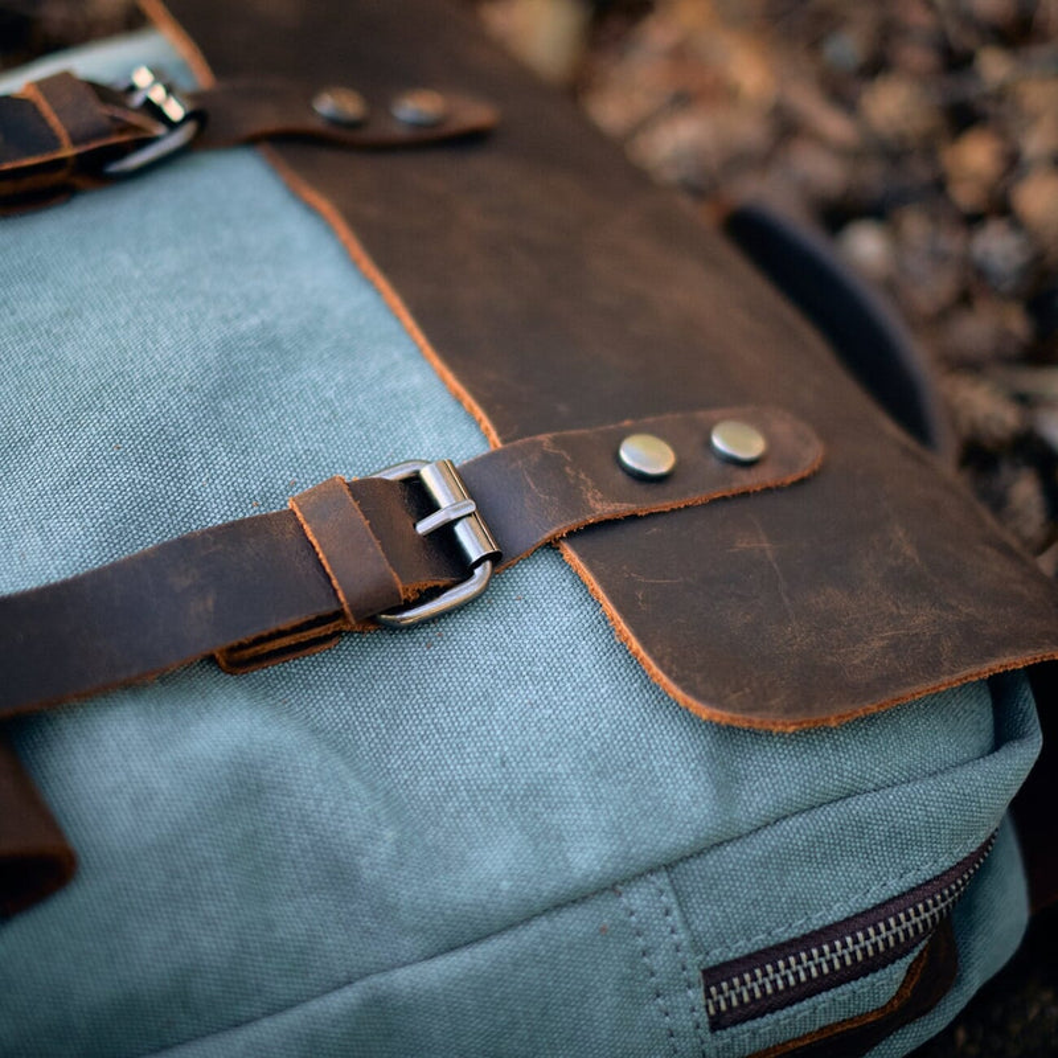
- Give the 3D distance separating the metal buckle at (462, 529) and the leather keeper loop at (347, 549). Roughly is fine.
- 1 inch
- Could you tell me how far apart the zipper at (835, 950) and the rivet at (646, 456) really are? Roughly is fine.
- 4 inches
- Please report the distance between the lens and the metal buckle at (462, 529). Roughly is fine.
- 12 inches
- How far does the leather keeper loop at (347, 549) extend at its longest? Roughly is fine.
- 1 inch
